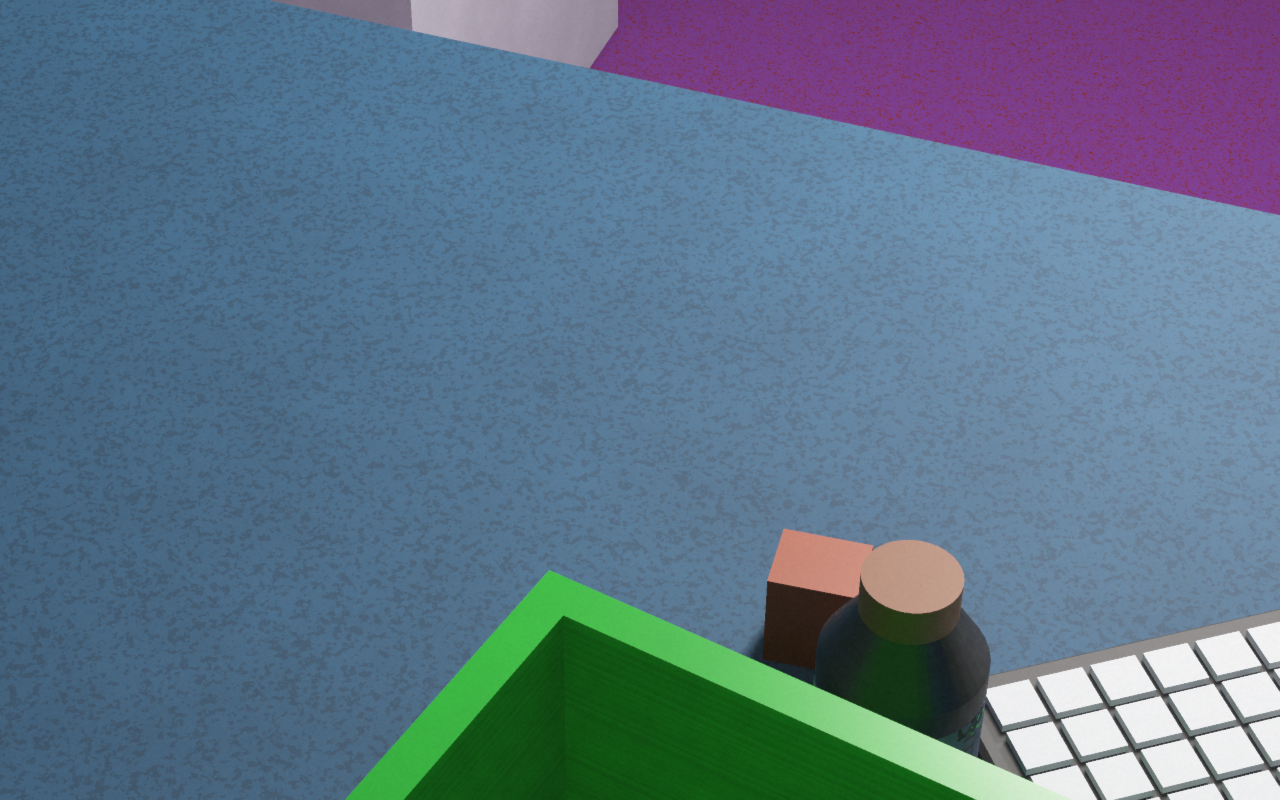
Operator: is the block seen at (807, 593) further away than 160 centimetres from cam
Return JSON.
Robot: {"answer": false}
Operator: is the spot at pixel (622, 592) further away than 190 centimetres from cam
Return JSON.
Robot: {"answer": false}
Operator: is the bottle seen at (909, 646) further away than 180 centimetres from cam
Return JSON.
Robot: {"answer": false}
Operator: is the spot at pixel (228, 175) further away than 200 centimetres from cam
Return JSON.
Robot: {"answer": false}
Operator: is the spot at pixel (73, 184) further away than 300 centimetres from cam
Return JSON.
Robot: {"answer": false}
Operator: is the spot at pixel (983, 5) further away than 110 centimetres from cam
Return JSON.
Robot: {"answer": true}
